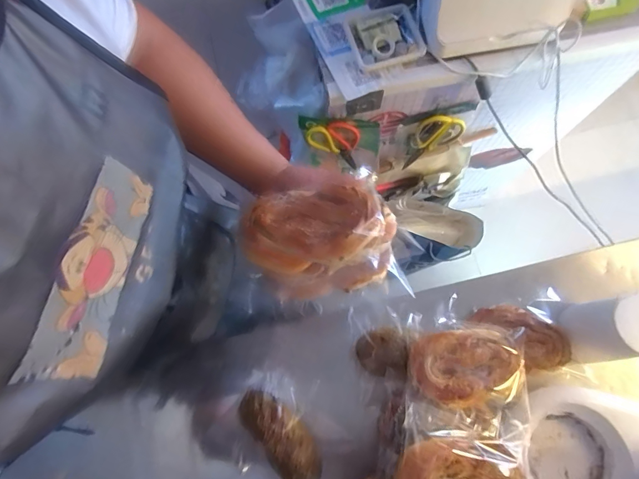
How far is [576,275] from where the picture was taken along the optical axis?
65.7 centimetres

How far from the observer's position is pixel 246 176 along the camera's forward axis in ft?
1.71

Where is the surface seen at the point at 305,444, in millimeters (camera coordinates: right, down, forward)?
(-19, 287, 562)

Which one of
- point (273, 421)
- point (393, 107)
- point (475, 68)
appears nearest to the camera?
point (273, 421)

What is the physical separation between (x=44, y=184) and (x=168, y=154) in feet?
0.46

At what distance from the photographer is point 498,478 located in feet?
1.56

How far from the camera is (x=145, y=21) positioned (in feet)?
1.36

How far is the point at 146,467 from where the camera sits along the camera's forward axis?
1.898 ft

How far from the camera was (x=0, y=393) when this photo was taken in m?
0.25

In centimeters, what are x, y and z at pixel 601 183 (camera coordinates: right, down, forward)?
(117.3, -23.5, 167.8)

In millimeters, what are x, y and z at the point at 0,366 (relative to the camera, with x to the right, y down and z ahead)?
(-194, 77, 244)

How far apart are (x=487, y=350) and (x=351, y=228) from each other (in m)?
0.28

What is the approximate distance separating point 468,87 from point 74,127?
638 mm

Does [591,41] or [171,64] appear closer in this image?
[171,64]

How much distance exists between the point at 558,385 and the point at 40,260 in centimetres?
64.3

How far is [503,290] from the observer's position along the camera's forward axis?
643mm

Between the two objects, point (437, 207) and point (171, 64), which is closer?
point (171, 64)

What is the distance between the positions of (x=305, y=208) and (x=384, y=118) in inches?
14.57

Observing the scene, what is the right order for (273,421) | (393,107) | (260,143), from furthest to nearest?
(393,107) → (273,421) → (260,143)

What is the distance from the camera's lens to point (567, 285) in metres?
0.66

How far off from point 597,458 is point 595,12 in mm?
702

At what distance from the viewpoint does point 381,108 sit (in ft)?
2.40

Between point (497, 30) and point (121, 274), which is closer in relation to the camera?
point (121, 274)
